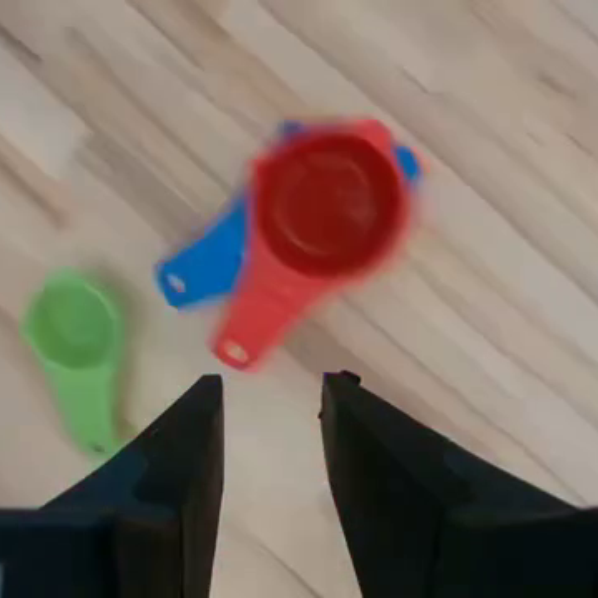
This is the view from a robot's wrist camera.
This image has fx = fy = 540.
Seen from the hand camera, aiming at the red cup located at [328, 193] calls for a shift up.
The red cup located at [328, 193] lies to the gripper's right.
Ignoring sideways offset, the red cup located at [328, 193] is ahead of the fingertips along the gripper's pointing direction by 18cm.
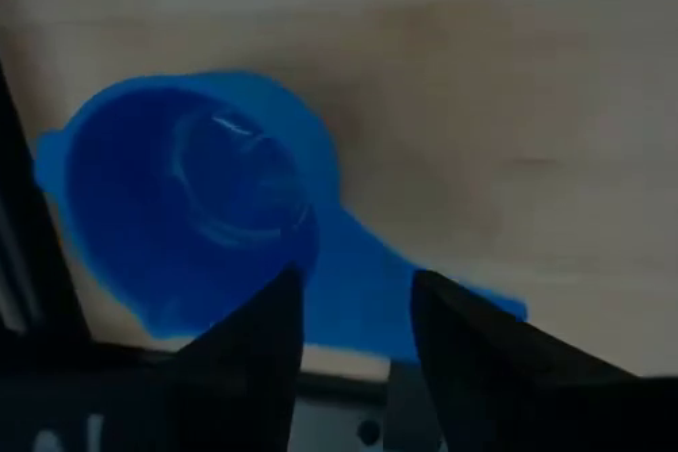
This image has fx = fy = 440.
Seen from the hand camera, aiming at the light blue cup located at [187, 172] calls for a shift up.
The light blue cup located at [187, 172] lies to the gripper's left.
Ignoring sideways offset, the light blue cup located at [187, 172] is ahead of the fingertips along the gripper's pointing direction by 7cm.
